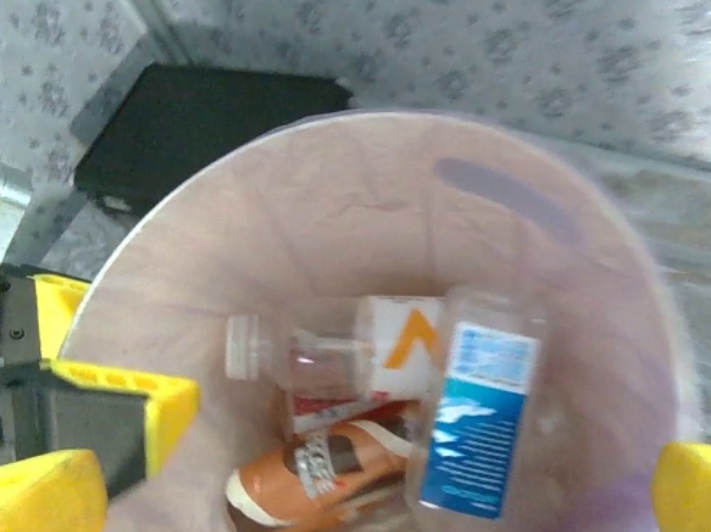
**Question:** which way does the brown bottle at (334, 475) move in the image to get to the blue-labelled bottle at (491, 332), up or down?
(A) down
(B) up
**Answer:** B

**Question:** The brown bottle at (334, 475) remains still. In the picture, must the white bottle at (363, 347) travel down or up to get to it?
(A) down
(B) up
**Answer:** A

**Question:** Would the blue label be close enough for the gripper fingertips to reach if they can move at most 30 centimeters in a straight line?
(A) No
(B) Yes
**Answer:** B

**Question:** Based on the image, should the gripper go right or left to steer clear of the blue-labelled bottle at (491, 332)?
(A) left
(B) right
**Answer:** A

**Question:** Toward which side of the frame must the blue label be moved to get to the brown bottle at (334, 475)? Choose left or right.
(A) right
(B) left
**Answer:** B

